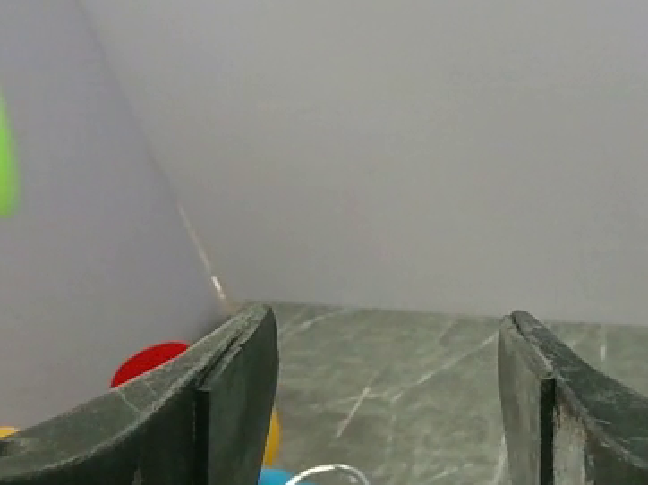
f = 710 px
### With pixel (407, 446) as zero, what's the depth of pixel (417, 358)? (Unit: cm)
Approximately 11.4cm

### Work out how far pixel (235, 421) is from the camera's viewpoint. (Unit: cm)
Approximately 12.1cm

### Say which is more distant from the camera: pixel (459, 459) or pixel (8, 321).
Pixel (8, 321)

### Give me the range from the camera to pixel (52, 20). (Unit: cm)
Approximately 85.5cm

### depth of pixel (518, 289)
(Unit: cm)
Approximately 83.8cm

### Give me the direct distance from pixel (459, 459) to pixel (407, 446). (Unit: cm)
Approximately 6.1cm

